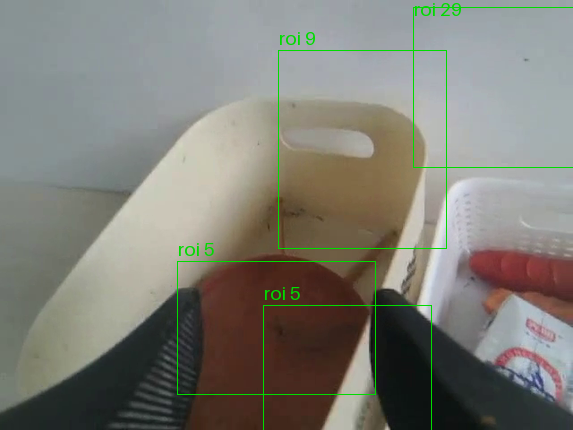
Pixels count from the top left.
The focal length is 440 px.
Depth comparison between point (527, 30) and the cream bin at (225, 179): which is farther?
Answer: The cream bin at (225, 179).
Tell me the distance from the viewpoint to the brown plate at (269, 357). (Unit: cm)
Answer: Around 30.5 cm.
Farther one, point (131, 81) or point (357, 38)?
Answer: Point (131, 81).
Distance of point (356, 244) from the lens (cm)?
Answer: Around 38.1 cm.
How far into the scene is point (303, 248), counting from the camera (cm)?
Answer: Around 39.6 cm.
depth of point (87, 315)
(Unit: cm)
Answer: Around 26.6 cm.
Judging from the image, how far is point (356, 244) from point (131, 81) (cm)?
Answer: Around 23.0 cm.
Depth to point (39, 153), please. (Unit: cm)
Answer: Around 51.4 cm.
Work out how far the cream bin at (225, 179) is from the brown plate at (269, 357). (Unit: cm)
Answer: Around 13.9 cm.
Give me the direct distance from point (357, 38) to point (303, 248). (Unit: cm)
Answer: Around 19.7 cm.
